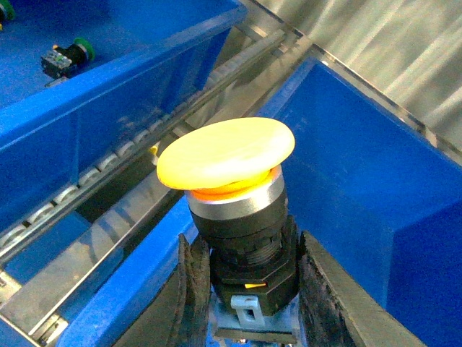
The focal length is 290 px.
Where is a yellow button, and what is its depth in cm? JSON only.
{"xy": [227, 152], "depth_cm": 7.6}
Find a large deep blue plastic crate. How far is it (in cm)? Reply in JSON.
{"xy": [157, 47], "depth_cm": 30.6}
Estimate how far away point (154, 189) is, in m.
0.385
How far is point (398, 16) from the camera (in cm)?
81.5
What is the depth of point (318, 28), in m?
0.901
